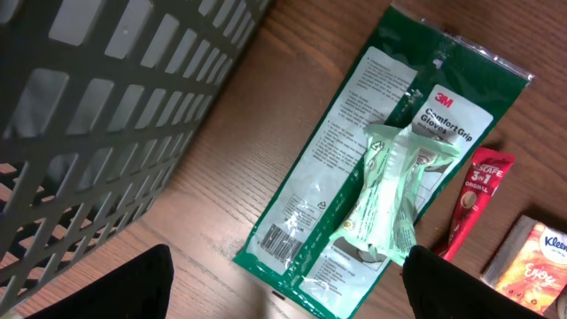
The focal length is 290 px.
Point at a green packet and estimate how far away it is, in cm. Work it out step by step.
Pixel: (376, 229)
Endpoints: (366, 251), (415, 133)
Span in pixels = √((415 - 366)² + (251 - 133)²) = 128 px
Actual span ≈ 11.3 cm
Distance = focal length × actual span / span in pixels = 290 × 11.3 / 128 = 25.6 cm
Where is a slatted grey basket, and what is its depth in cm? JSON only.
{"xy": [117, 65], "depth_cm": 11.5}
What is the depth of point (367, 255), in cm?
28.4
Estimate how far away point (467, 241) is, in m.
0.284
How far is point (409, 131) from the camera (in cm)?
24.8
